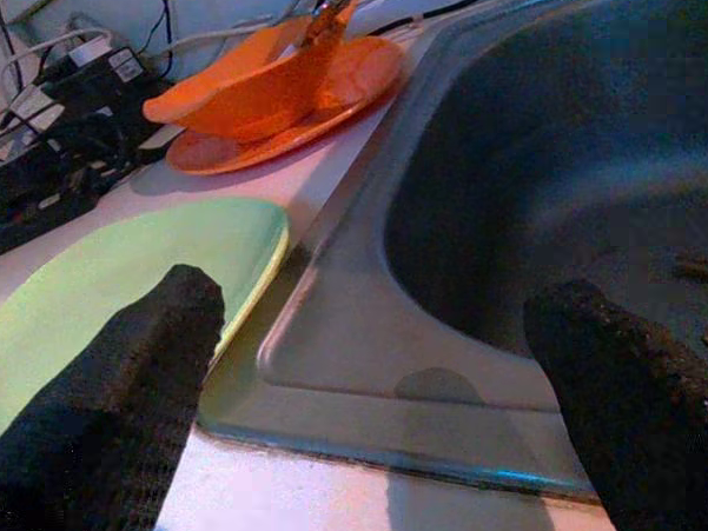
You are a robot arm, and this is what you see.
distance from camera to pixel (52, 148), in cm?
49.4 cm
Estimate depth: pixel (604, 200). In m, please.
0.397 m
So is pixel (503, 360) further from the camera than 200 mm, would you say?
No
